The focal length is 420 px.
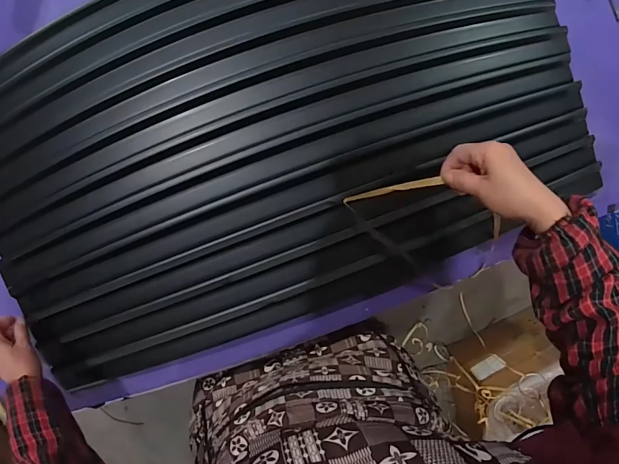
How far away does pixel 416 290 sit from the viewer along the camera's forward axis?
50.1 cm

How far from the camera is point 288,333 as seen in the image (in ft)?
1.597

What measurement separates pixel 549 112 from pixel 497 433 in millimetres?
848

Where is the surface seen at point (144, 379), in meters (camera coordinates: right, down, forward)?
(-0.213, 0.190, 0.480)

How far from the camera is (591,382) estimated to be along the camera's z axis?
10.30 inches

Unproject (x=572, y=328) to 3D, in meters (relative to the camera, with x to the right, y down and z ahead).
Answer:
(0.234, 0.088, 0.310)

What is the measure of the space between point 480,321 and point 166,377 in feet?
3.650

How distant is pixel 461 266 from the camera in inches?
19.70

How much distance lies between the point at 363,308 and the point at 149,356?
0.891 ft

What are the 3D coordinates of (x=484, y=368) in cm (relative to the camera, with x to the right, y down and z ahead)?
(52.3, 41.6, 112.0)

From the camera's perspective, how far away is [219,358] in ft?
1.583

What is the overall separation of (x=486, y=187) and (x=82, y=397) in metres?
0.567

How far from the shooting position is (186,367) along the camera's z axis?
48.1 cm

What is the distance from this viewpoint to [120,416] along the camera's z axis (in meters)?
1.232

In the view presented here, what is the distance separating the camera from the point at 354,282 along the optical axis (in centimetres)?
47.3

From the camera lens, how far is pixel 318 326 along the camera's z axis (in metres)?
0.493

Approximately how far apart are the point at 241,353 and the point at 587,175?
1.712ft
